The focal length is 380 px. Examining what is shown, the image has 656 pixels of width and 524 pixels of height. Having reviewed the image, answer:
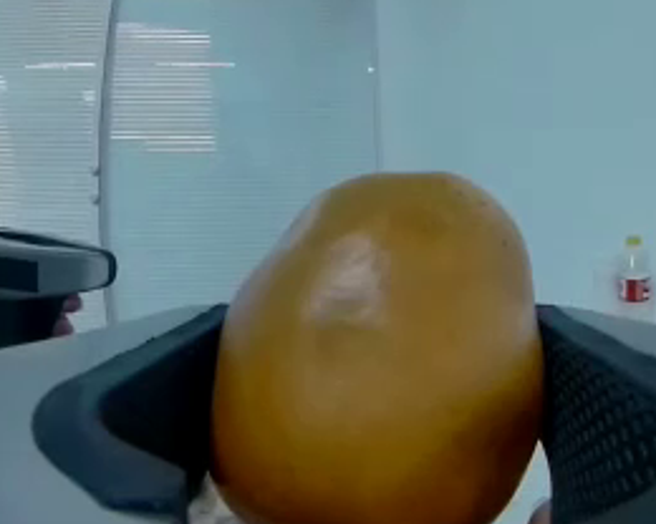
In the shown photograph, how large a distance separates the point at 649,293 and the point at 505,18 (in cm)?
88.9

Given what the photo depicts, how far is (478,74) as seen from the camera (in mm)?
1139

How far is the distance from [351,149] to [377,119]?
6.71 inches

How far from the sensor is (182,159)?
1463 millimetres

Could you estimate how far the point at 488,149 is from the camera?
45.69 inches

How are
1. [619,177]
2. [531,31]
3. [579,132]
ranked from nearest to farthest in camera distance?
[619,177], [579,132], [531,31]

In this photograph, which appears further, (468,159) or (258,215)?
(258,215)

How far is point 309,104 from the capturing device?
1474 millimetres

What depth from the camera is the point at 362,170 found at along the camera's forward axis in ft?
5.13

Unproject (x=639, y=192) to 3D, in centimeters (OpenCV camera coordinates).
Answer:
(63.3, -9.7, 62.6)

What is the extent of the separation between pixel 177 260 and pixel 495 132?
1.29 meters

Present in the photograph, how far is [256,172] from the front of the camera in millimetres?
1509

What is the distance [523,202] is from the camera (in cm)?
102.5

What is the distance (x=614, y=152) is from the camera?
2.186 feet

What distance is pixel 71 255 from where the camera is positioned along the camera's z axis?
0.763ft

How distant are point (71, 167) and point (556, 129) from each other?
173.4 cm

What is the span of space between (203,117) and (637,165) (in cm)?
146.1

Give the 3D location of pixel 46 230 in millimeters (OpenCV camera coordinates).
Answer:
(-1150, -52, 1455)

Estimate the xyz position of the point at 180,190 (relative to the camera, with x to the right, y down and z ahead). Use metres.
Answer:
(-0.589, -0.258, 1.488)

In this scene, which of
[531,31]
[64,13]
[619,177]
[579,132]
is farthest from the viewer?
[64,13]

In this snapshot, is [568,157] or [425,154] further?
[425,154]

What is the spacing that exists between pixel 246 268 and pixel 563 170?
3.975 feet

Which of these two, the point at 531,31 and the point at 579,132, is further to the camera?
the point at 531,31
